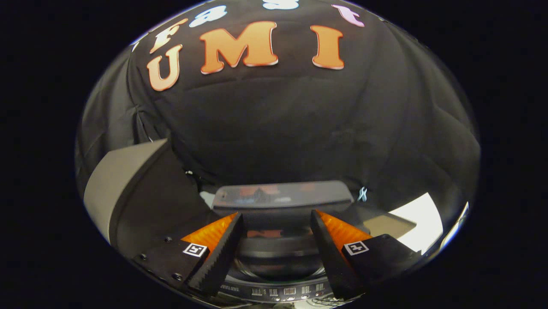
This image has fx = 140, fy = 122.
> How far away does the black cloth wall at <299, 128> sit from the point where this was shot?
Options: 35.2 cm | 51.2 cm | 74.3 cm
74.3 cm
> Along the viewing direction, how far away is the spot at pixel <348, 79>?
Options: 34.0 cm | 21.3 cm | 86.7 cm | 54.3 cm
54.3 cm
> Is the spot at pixel <332, 87> farther from the camera than the spot at pixel <344, 127>, or is it the other way around?
Options: the spot at pixel <332, 87> | the spot at pixel <344, 127>
the spot at pixel <344, 127>
> Who's closer to the camera, the spot at pixel <177, 106> or the spot at pixel <364, 201>?
Options: the spot at pixel <364, 201> | the spot at pixel <177, 106>
the spot at pixel <177, 106>
